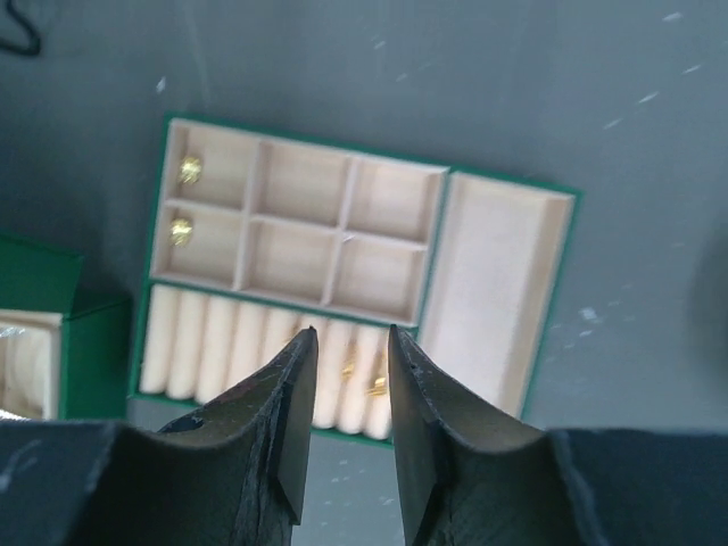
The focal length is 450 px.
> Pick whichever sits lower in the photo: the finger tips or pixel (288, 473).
Pixel (288, 473)
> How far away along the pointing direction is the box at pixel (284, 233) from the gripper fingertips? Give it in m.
0.099 m
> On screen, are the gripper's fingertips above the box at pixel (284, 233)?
No
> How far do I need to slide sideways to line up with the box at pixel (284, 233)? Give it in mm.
Left: 40 mm
